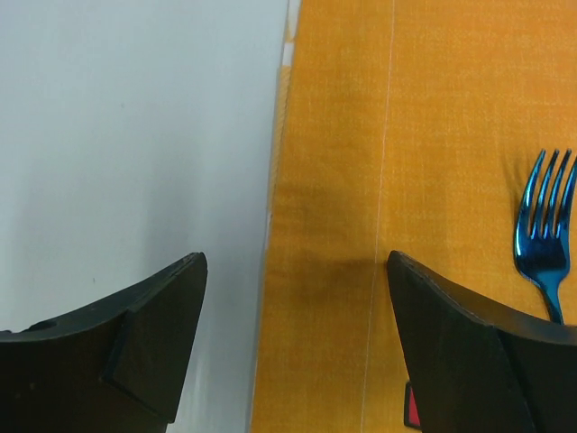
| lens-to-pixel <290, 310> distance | 153 mm. |
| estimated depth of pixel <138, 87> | 174 mm. |
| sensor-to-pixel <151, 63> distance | 176 mm. |
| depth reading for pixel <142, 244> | 161 mm. |
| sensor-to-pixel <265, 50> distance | 176 mm. |
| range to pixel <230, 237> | 160 mm. |
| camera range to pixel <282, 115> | 169 mm. |
